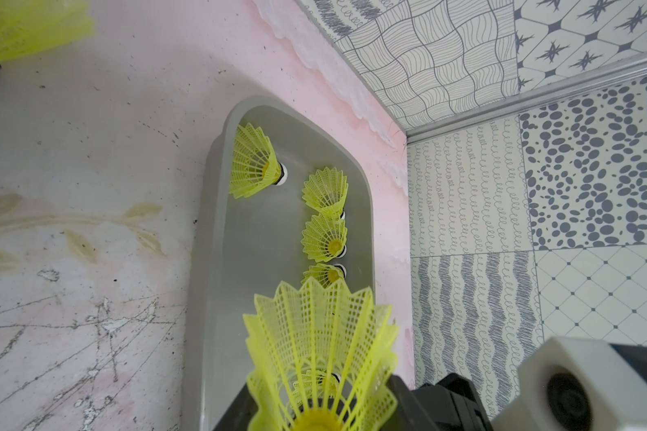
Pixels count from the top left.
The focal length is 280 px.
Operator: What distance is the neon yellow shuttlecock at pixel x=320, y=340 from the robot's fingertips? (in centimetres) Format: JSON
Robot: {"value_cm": 2.2}
